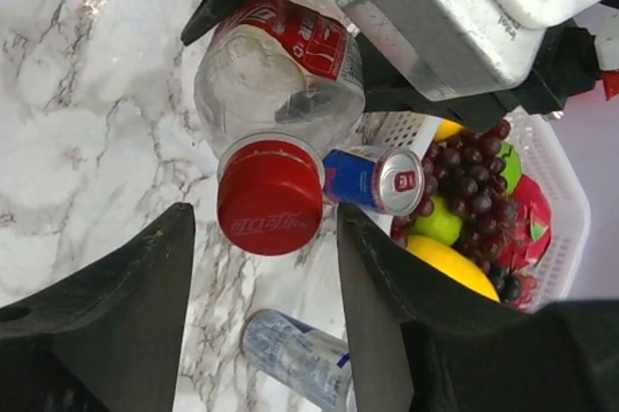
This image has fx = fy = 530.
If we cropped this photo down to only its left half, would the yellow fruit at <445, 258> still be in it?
no
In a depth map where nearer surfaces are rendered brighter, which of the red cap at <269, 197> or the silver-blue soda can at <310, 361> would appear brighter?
the red cap
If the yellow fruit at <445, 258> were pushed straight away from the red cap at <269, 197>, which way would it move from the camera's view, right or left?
right
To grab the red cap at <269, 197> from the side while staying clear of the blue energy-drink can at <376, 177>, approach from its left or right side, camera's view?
left
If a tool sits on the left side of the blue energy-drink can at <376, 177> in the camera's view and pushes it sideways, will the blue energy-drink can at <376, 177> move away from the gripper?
yes
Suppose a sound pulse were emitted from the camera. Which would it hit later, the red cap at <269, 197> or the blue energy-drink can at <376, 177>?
the blue energy-drink can
